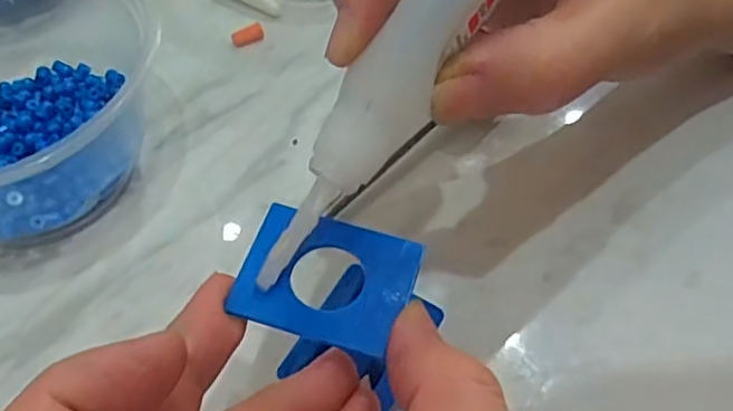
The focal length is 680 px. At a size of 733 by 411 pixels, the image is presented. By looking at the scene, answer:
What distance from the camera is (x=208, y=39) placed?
0.993ft

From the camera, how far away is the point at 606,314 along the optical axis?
23.1 cm

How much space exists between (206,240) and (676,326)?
0.17 metres

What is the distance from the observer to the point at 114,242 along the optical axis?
24.4 centimetres

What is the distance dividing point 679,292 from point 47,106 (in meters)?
0.24

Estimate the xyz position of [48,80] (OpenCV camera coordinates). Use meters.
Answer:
(-0.125, -0.049, 0.269)

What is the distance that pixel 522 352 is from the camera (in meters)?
0.22

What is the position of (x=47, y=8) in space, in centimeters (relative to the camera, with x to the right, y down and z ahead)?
(-14.2, -8.8, 30.4)

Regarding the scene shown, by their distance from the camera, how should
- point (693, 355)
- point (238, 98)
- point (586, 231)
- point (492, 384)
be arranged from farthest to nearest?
1. point (238, 98)
2. point (586, 231)
3. point (693, 355)
4. point (492, 384)

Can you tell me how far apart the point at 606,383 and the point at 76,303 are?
0.18 meters

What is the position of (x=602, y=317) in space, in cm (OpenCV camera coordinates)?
(8.0, 3.8, 23.1)

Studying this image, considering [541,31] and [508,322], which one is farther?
[508,322]

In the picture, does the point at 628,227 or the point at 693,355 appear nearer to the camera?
the point at 693,355

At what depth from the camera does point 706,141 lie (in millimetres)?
272

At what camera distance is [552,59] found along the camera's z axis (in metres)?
0.15

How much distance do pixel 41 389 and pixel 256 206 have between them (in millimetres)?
144

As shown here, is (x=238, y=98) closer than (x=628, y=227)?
No

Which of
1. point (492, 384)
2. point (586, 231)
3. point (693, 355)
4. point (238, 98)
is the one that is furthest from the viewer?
point (238, 98)

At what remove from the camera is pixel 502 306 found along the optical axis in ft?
0.76

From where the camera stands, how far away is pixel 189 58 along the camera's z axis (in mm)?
296

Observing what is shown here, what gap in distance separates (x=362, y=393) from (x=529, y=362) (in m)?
0.08

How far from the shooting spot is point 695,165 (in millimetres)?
265
